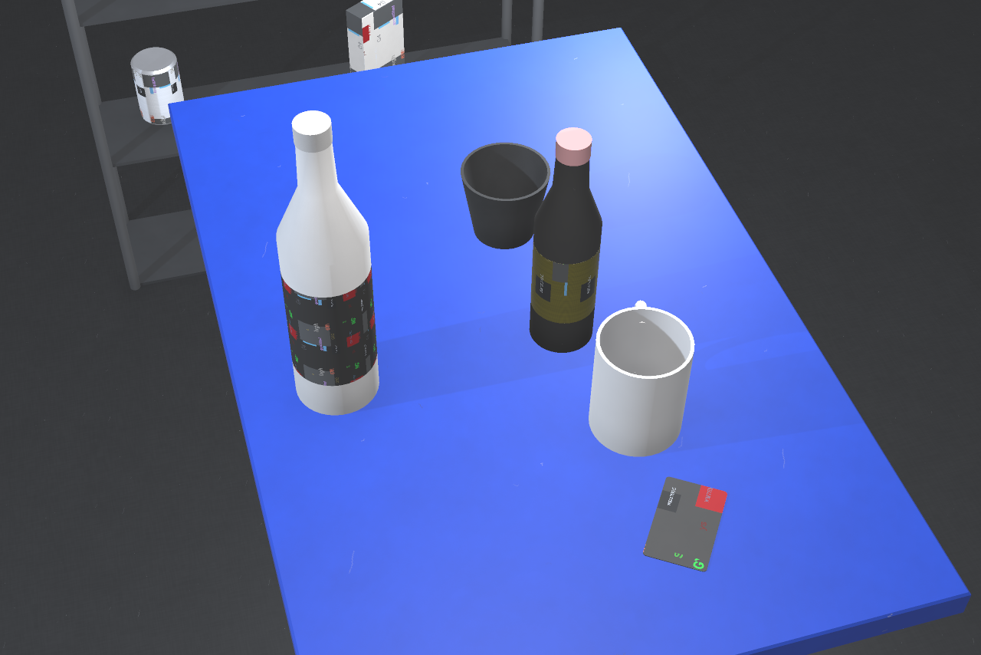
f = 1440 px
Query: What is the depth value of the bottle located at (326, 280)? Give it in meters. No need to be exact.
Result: 1.2m
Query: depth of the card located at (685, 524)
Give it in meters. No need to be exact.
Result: 1.2m
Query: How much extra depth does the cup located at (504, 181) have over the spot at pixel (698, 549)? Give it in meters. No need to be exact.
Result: 0.3m
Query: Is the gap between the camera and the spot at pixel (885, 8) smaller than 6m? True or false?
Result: true
